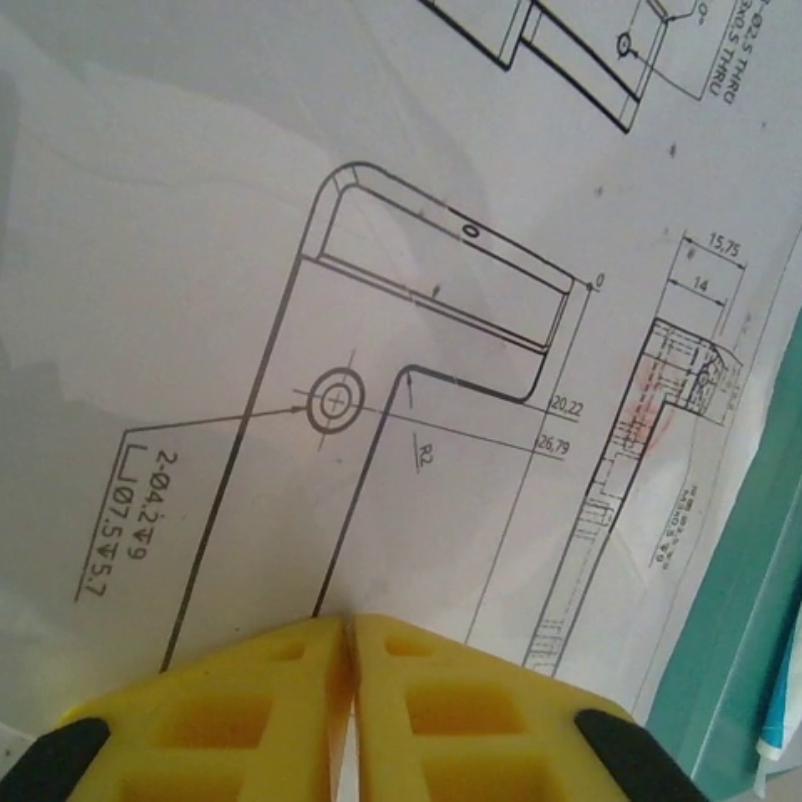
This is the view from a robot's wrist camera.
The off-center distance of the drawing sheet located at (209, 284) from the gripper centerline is 1.4 cm left.
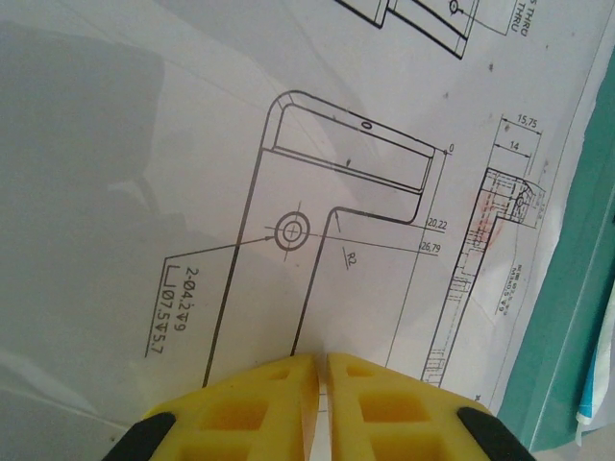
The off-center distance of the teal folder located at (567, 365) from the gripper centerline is 10.9 cm right.
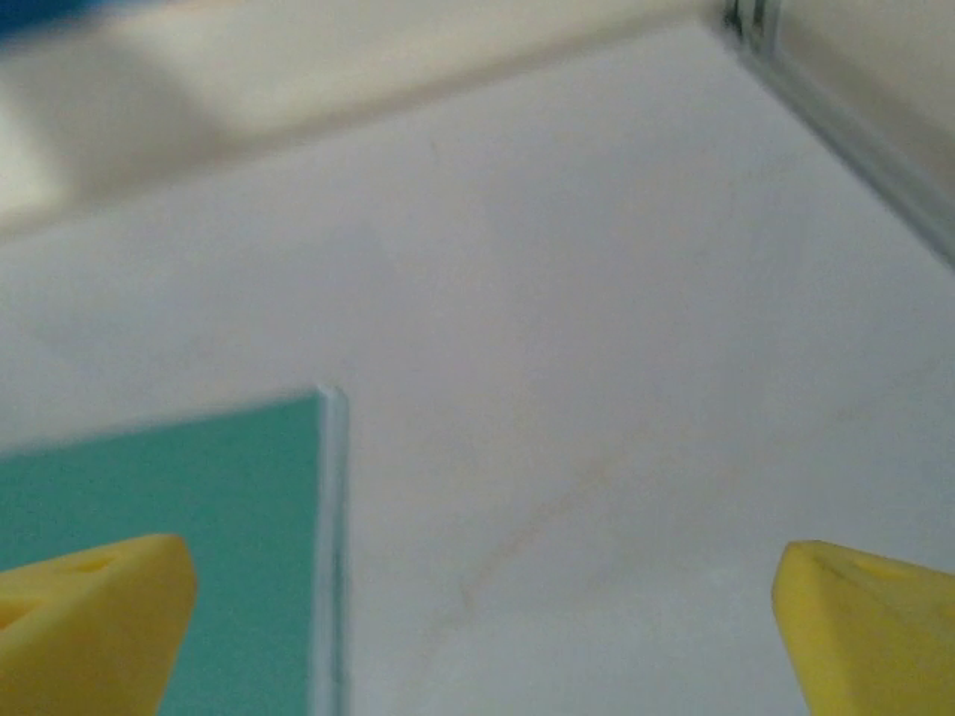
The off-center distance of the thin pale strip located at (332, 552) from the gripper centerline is 7.0 cm left.
